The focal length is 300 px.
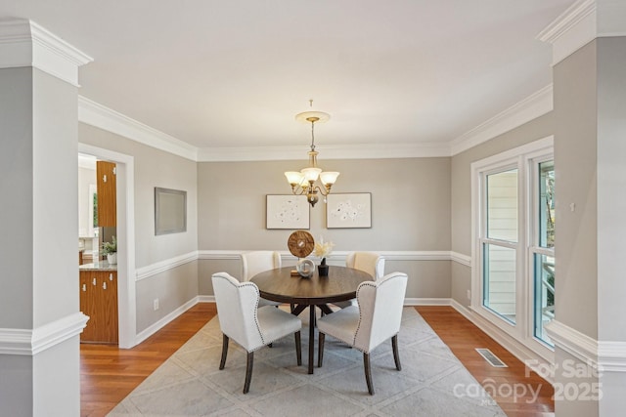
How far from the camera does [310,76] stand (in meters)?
2.14

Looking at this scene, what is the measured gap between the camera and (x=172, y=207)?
4000mm

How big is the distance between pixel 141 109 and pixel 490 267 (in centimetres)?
421

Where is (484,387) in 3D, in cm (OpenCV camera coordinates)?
(139, 145, 241)

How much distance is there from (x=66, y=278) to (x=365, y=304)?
1986mm

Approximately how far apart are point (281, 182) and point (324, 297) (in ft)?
8.28

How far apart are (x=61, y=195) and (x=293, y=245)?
2.26 meters

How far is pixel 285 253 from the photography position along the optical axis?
15.0 feet

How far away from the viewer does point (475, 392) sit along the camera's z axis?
7.70ft

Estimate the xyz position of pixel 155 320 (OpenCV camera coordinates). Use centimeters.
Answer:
(-191, 136, 360)

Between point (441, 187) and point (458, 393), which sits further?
point (441, 187)

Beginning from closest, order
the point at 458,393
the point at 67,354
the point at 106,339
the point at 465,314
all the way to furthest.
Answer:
1. the point at 67,354
2. the point at 458,393
3. the point at 106,339
4. the point at 465,314

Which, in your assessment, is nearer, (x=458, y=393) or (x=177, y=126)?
(x=458, y=393)

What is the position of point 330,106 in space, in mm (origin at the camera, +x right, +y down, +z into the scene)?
(161, -954, 2785)

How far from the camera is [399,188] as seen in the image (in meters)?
4.52

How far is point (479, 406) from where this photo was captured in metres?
2.18

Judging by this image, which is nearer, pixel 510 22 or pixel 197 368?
pixel 510 22

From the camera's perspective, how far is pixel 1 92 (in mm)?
1617

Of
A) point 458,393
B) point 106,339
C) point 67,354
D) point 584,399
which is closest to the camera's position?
point 584,399

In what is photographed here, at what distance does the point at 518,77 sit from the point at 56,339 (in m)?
3.50

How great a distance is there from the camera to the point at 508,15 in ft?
4.90

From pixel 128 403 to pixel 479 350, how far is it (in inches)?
126

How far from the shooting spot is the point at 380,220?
454 centimetres
